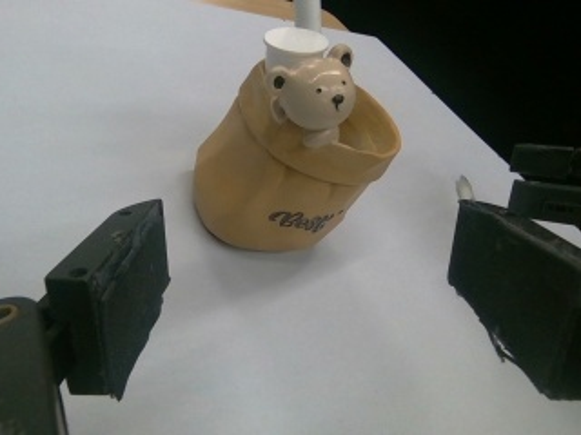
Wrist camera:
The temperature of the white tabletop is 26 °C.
Q: The holder at pixel column 293, row 182 from the spot at pixel column 538, row 136, distance? Tell me briefly.
A: 1086 mm or so.
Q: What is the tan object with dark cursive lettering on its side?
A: It is a sack-shaped holder decorated with a little bear figure.
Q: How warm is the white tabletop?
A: 26 °C
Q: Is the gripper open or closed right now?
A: It's open
Q: Tell me how far into the scene the holder at pixel column 293, row 182 sits, measured from the camera. Tell me briefly.
A: About 168 mm from the camera.
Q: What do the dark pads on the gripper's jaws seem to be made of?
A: Black rubber or foam
